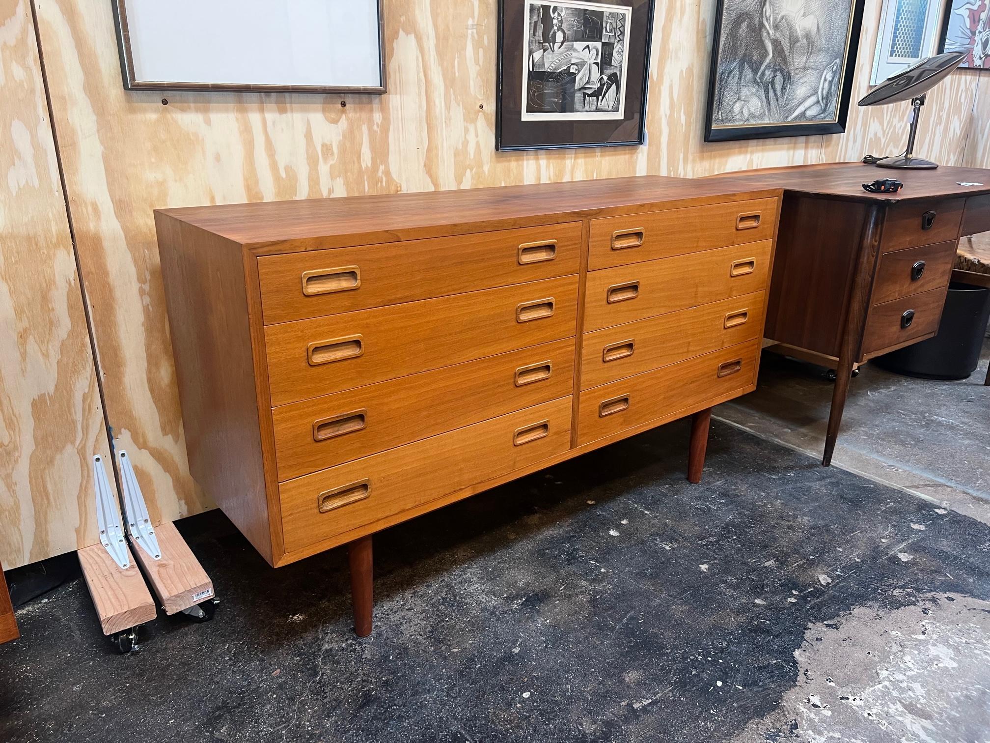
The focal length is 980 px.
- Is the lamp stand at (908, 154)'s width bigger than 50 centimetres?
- No.
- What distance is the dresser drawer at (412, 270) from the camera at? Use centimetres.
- 186.9 centimetres.
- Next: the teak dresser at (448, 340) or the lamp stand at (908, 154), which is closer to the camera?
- The teak dresser.
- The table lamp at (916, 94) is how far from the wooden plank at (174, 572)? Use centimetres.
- 278.6 centimetres.
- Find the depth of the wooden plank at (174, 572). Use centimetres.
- 213.7 centimetres.
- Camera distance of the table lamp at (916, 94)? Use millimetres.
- 3303 millimetres.
